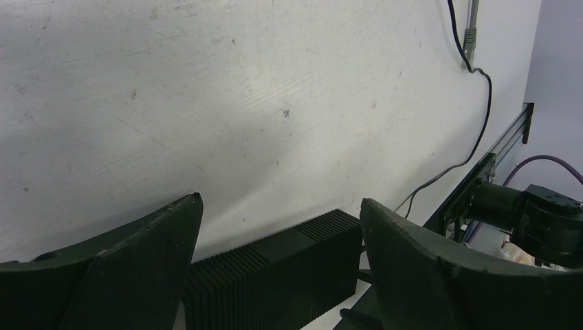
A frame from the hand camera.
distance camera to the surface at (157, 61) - 5in
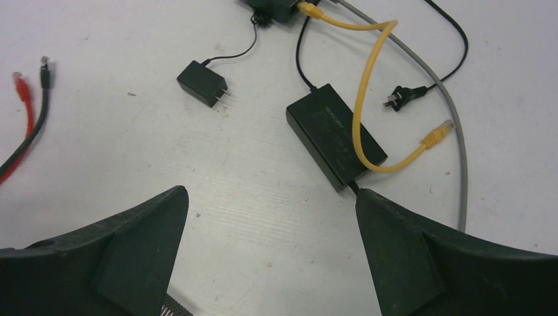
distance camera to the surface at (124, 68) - 15in
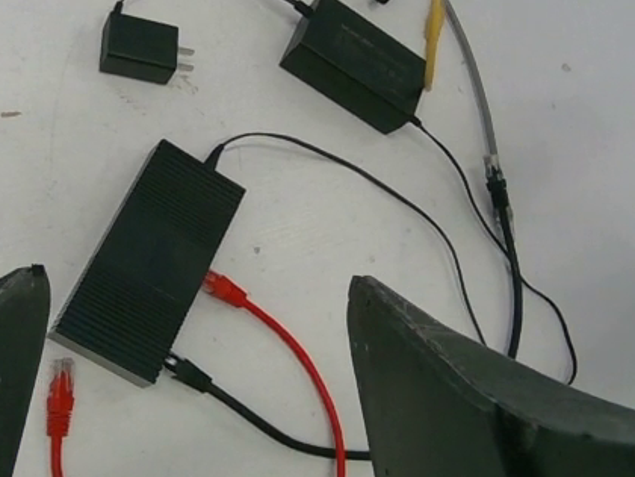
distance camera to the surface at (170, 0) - 18in
